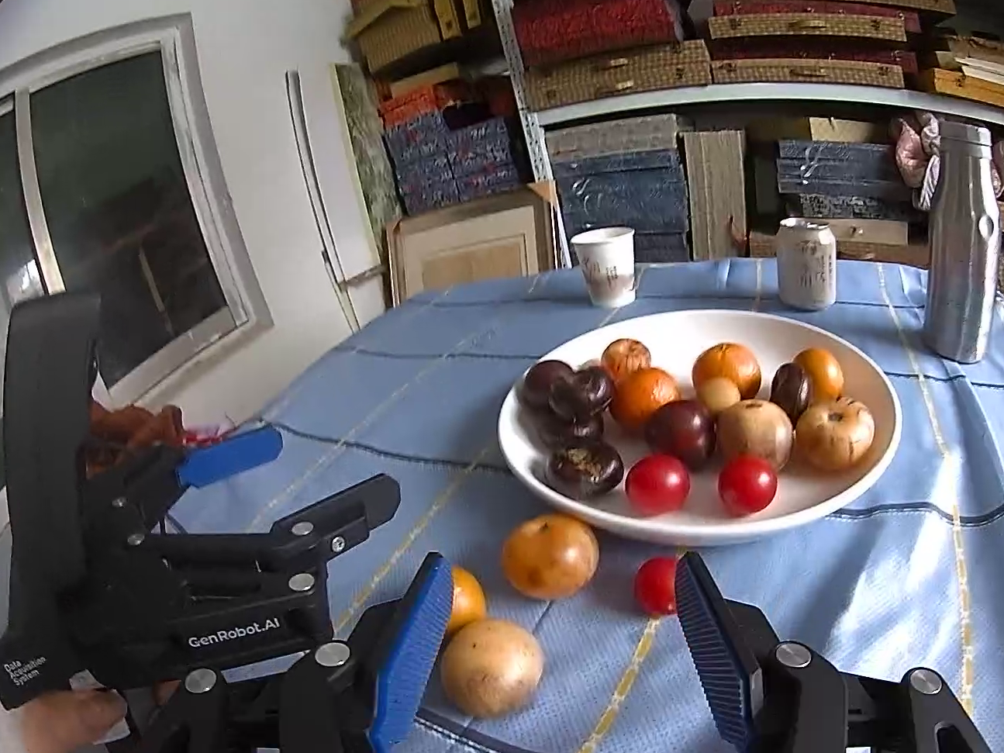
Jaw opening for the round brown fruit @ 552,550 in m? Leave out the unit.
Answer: 0.04
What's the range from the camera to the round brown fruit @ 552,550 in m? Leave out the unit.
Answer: 0.21
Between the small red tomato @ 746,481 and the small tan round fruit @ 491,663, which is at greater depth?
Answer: small red tomato
